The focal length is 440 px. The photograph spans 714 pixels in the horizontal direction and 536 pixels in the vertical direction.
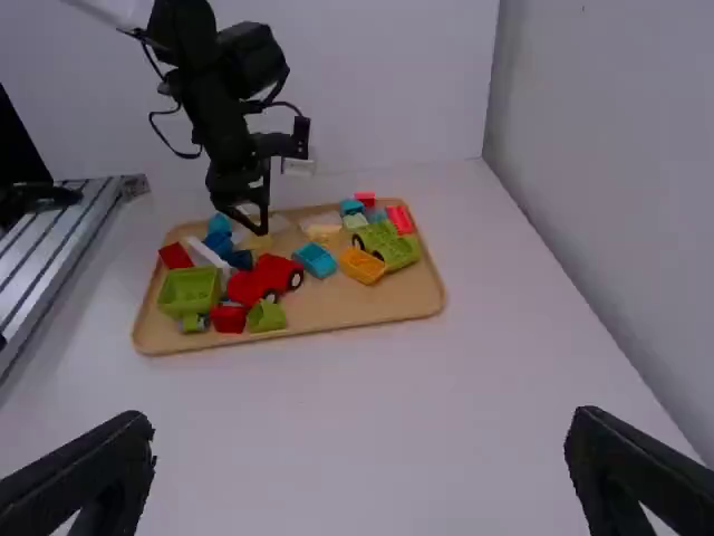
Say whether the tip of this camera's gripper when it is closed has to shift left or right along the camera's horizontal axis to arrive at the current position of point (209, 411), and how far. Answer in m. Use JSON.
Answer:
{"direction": "left", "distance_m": 0.152}

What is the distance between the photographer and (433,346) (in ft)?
1.61

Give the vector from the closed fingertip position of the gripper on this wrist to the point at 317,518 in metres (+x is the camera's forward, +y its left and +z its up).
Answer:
(0.263, 0.034, -0.167)

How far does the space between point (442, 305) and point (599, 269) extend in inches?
8.05

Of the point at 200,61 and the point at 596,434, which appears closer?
the point at 596,434

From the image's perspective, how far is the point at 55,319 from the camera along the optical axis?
0.56 meters

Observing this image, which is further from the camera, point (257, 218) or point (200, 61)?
point (257, 218)

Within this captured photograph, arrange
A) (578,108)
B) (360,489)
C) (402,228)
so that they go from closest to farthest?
1. (360,489)
2. (578,108)
3. (402,228)

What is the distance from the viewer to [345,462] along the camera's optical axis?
0.39m

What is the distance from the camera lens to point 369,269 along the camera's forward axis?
0.56 metres

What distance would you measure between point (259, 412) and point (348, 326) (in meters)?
0.14

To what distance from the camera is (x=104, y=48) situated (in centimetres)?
65.6

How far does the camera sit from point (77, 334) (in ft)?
1.75

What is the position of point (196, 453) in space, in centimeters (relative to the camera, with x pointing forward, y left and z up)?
(40.7, 15.1, -16.9)

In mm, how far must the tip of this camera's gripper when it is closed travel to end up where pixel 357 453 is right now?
330

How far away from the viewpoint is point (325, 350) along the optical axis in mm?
495

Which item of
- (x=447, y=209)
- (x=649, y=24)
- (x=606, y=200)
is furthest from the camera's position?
(x=447, y=209)

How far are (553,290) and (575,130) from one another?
211 mm

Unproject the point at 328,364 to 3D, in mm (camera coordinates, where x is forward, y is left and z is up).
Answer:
(480, 33, -100)

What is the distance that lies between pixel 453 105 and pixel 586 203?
32.2 centimetres

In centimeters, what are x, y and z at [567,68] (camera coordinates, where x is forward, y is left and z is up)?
(56.2, -27.0, 26.5)

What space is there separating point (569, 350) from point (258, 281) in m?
0.37

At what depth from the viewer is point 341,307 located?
542 millimetres

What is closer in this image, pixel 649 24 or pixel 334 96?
pixel 649 24

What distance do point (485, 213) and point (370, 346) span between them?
1.066 feet

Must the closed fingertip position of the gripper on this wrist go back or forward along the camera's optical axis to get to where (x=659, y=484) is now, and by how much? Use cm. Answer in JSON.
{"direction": "back", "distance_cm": 2.9}

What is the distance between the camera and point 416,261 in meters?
0.60
